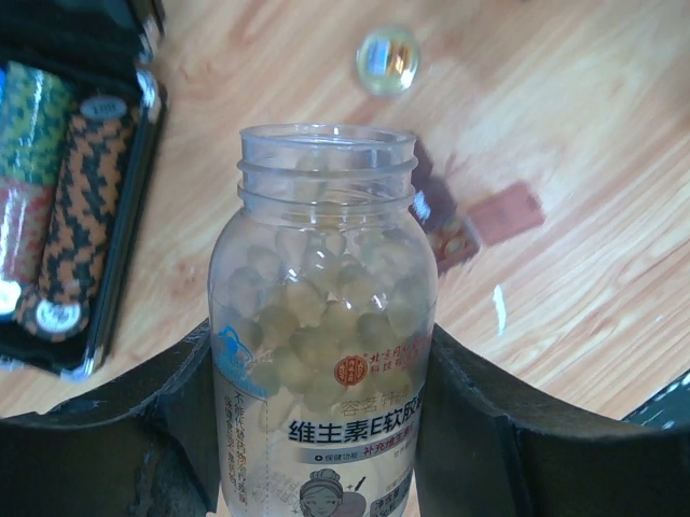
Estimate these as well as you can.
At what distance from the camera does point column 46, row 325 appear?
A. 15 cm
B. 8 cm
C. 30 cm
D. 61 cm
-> C
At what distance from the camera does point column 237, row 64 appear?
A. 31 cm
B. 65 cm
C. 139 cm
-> A
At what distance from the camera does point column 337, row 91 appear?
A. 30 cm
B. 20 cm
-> A
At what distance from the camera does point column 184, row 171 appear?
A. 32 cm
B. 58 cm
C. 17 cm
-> A
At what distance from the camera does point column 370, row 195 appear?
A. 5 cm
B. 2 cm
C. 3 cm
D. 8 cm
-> D
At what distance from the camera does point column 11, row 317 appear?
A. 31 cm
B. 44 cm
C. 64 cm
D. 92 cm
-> A
